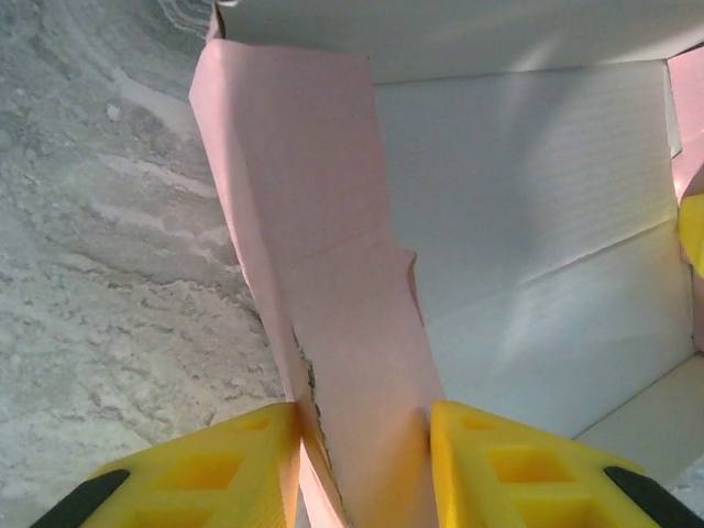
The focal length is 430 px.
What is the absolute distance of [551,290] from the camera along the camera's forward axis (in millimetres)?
153

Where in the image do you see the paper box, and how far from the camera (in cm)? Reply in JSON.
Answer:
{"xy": [528, 220], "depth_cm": 14.5}

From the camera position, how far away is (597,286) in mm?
166

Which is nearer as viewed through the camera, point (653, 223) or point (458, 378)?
point (458, 378)

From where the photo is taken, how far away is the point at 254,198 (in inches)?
3.10

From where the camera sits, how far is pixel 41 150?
3.14 inches

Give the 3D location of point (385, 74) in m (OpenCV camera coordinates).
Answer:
(0.007, -0.049, 0.111)

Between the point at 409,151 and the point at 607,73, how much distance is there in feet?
0.33

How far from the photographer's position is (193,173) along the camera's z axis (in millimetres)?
93

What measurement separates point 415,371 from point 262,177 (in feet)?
0.17

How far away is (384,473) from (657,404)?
0.16 metres

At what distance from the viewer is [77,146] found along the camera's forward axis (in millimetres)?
83

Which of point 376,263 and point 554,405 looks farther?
point 554,405

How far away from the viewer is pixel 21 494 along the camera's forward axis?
0.264ft

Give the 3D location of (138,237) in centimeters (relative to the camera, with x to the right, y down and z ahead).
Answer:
(-4.5, -0.6, 8.8)

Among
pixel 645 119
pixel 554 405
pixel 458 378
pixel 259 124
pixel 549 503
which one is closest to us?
pixel 549 503

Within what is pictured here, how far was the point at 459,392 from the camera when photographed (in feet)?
0.44
